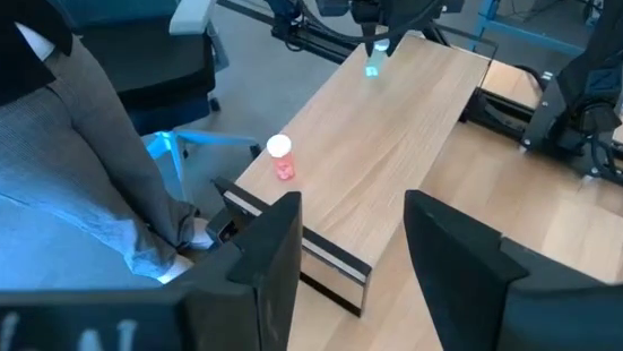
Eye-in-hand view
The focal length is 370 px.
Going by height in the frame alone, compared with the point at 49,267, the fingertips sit higher.
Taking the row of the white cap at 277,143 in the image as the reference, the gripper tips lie below it.
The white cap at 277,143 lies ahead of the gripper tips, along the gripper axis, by 0.295 meters.
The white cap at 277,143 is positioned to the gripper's left.
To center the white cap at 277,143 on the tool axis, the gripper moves 0.063 meters to the left and 0.089 meters down.
